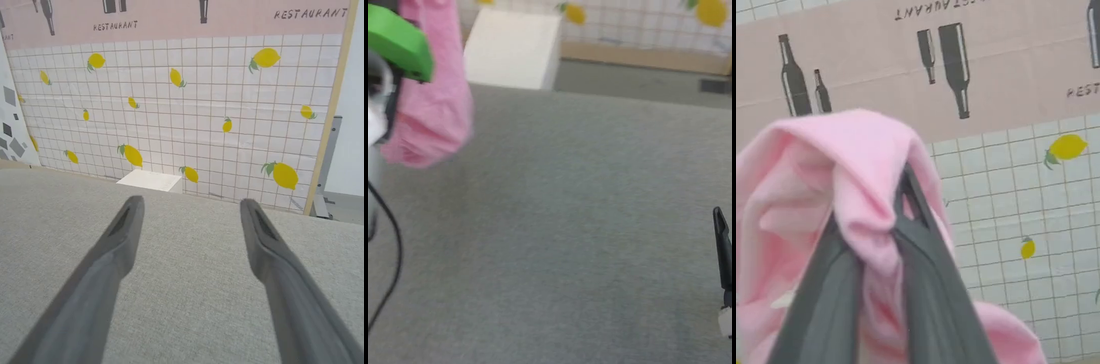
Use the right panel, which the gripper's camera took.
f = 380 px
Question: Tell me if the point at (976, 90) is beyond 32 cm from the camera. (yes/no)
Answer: yes

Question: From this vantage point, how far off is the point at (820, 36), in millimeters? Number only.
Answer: 692

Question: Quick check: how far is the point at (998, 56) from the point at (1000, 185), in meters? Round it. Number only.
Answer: 0.26

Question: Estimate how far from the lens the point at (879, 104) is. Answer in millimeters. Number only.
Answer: 725

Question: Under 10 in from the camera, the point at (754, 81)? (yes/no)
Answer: no

